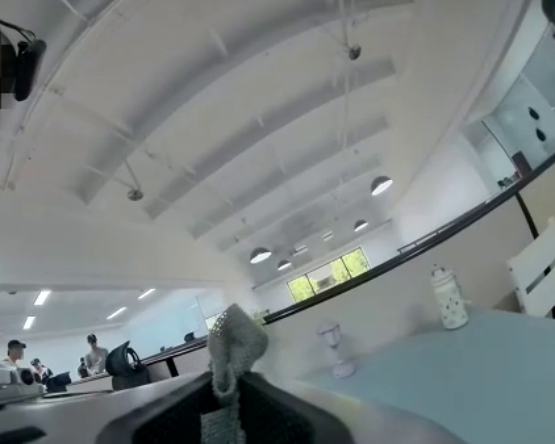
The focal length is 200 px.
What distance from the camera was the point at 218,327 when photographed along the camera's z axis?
9.0cm

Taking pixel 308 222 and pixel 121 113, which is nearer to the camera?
pixel 121 113

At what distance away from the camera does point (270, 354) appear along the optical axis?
2.150 feet

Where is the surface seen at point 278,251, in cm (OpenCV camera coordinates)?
(3.3, 86.0, 583.1)

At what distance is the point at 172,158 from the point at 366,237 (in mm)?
5000

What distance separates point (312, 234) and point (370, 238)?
1597 mm

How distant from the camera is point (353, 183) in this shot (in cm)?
563.8

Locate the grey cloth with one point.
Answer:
(237,336)

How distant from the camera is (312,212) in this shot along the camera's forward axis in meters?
5.882

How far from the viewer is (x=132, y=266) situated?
101.12 inches

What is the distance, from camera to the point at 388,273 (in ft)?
2.164

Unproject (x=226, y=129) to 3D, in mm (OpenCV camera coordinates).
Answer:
(-727, -1463, 2995)

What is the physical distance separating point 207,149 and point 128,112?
1.355m

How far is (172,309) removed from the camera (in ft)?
14.166

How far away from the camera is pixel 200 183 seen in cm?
336.0

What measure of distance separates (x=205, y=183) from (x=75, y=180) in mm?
2155

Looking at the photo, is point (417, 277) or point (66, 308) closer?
point (417, 277)

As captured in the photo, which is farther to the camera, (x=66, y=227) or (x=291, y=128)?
(x=291, y=128)
